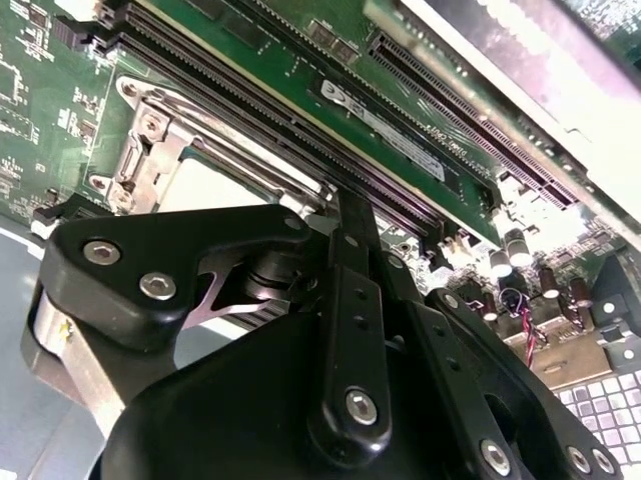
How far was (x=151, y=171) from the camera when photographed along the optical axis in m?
0.158

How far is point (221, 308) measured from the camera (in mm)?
103

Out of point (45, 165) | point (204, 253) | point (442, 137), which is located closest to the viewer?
point (204, 253)

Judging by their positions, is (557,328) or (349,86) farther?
(557,328)

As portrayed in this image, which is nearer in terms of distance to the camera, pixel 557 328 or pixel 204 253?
pixel 204 253

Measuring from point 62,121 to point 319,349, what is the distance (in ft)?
0.483

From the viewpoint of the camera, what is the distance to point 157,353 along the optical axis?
0.072 metres

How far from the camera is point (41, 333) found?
0.255 ft

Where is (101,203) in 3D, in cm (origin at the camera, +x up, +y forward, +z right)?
(1.6, 18.8, -10.3)

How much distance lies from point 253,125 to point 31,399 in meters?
0.158

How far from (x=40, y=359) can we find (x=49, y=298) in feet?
0.057

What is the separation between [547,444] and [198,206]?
141 mm

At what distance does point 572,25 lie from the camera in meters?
0.048

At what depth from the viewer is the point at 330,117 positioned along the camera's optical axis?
0.349 feet

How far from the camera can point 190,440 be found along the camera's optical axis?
53 mm

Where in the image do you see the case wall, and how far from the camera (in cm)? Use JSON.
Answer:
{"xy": [521, 60], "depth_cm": 5.1}

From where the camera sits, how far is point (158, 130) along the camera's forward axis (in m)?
0.144

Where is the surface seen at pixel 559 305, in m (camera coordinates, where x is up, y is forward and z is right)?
(-0.030, 0.173, 0.106)
